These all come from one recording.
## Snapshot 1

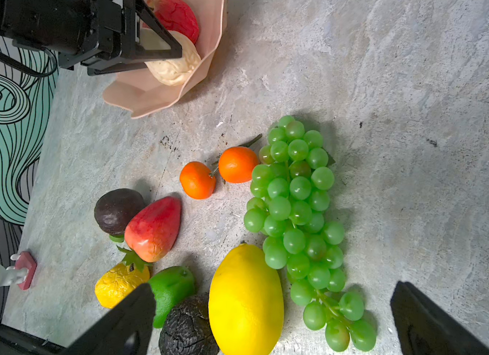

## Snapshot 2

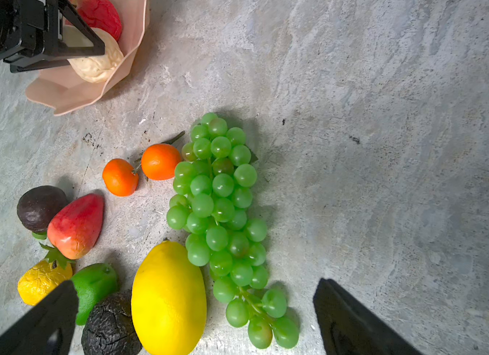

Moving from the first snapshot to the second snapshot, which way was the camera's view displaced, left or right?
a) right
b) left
a
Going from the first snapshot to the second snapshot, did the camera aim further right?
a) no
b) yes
b
